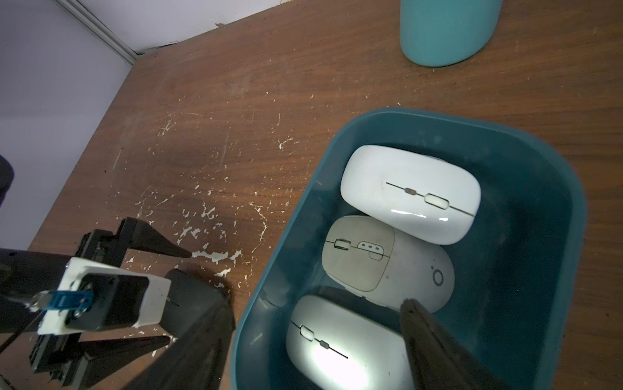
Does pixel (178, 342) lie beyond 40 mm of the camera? yes
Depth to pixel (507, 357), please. 131 mm
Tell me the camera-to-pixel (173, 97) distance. 474 mm
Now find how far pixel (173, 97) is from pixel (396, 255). 532 mm
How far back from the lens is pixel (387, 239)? 175 mm
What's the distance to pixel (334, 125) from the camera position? 284 mm
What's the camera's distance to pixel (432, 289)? 163 mm
